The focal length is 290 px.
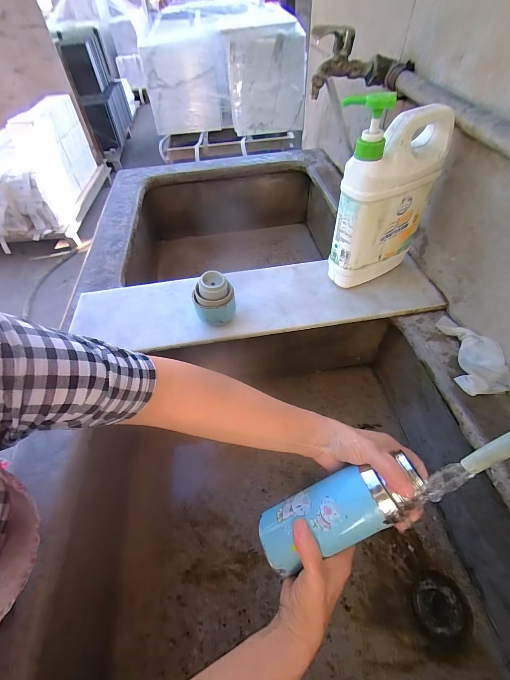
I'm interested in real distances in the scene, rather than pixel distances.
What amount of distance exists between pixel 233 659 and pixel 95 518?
356 millimetres

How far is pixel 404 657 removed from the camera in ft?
1.230

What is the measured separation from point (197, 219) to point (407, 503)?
0.959 meters

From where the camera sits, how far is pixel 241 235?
1.001 metres

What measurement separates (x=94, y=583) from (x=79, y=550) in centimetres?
5.6

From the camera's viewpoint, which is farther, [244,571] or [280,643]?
[244,571]

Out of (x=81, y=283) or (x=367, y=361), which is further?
(x=367, y=361)

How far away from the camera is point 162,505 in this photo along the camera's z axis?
0.506 meters

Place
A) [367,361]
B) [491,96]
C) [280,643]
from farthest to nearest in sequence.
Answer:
[367,361] > [491,96] > [280,643]

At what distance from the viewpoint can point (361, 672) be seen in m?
0.369

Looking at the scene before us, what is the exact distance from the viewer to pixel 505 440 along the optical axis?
0.706 ft

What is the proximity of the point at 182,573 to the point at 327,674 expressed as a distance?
234 millimetres

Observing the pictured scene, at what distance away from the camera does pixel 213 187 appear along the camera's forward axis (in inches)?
35.09

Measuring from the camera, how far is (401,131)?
1.122ft

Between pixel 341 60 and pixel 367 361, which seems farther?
pixel 367 361

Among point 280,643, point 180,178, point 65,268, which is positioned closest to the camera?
point 280,643

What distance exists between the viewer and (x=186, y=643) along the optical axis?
397 millimetres

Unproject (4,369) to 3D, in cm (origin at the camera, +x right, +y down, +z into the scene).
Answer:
(-15.6, 1.8, 17.7)

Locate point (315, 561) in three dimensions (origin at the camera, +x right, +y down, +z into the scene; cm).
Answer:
(6.0, 22.2, 28.6)

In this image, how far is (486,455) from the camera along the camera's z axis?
225mm

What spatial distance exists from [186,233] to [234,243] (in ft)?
0.586

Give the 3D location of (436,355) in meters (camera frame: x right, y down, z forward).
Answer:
(0.262, 0.022, 0.411)

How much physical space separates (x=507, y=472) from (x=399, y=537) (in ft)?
0.734
